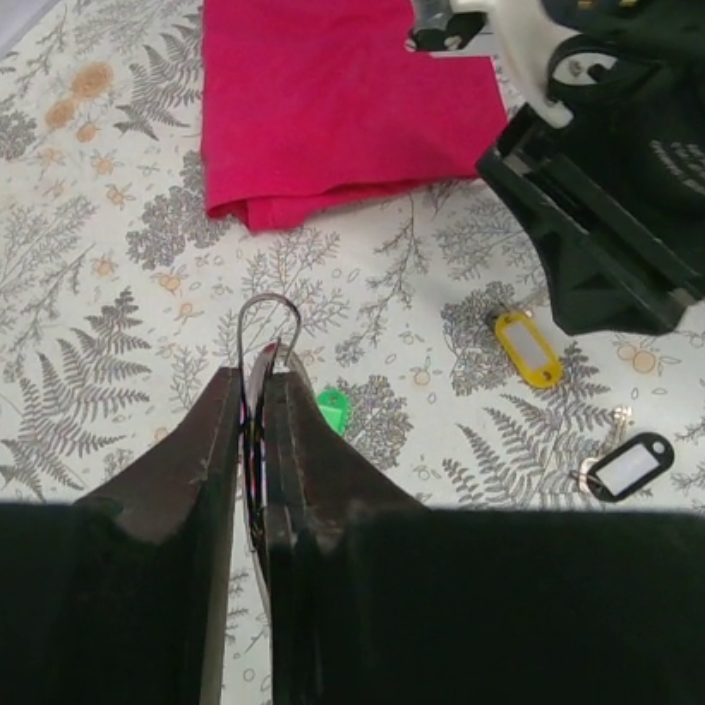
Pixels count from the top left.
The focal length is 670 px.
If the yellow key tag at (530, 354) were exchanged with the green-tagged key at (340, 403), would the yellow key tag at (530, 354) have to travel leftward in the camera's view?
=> yes
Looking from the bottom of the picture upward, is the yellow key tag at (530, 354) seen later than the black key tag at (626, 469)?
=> yes
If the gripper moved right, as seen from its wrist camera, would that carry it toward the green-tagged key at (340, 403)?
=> yes
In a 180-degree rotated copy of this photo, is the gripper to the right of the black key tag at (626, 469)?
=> yes
